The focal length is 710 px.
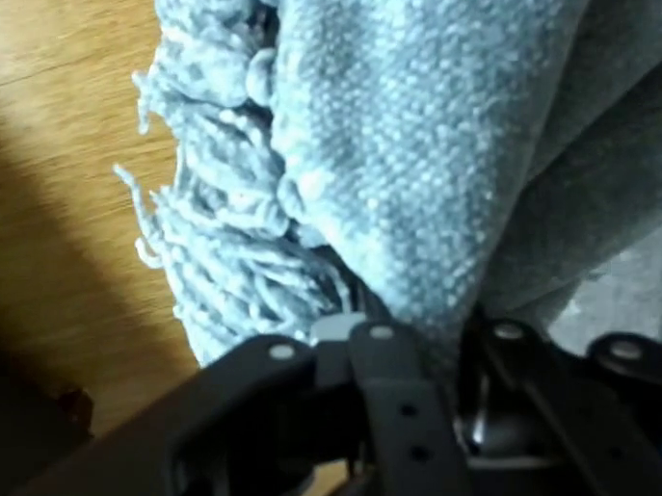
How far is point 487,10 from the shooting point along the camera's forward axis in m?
0.131

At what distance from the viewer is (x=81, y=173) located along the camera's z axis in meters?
1.071

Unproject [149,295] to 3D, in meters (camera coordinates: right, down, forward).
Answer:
(-0.333, 0.087, 1.278)

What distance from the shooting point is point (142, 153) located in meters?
1.051

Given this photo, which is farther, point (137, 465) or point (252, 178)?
point (252, 178)

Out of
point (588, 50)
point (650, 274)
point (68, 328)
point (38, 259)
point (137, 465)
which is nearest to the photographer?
point (137, 465)

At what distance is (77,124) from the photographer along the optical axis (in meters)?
1.005

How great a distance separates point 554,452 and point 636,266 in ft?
1.787

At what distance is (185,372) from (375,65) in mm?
1378

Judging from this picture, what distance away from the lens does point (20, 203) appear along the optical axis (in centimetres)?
110.0

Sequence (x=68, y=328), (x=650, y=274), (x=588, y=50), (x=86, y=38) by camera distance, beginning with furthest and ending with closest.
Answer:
(x=68, y=328) > (x=86, y=38) > (x=650, y=274) > (x=588, y=50)

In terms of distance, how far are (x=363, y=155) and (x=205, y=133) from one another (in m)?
0.036

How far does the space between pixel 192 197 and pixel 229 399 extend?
6.5cm

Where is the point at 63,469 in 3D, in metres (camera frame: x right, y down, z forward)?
(-0.035, 0.029, 0.091)

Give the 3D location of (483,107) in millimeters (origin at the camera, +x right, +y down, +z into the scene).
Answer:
(28, -26, 131)

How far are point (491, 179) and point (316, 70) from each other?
41 mm

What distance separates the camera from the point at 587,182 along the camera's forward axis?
6.34 inches

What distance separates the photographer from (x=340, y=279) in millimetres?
154

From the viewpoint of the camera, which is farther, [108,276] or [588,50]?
[108,276]

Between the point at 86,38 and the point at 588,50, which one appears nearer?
the point at 588,50

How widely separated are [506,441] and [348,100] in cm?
7.0

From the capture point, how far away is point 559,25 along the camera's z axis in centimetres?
13.2

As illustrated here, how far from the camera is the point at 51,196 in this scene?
1.097 meters
